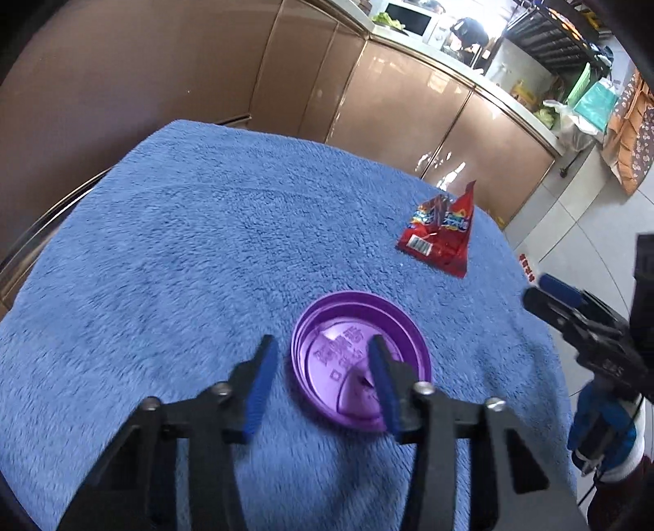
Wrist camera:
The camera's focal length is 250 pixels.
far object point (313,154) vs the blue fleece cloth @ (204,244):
point (313,154)
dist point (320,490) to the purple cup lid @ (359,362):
80 mm
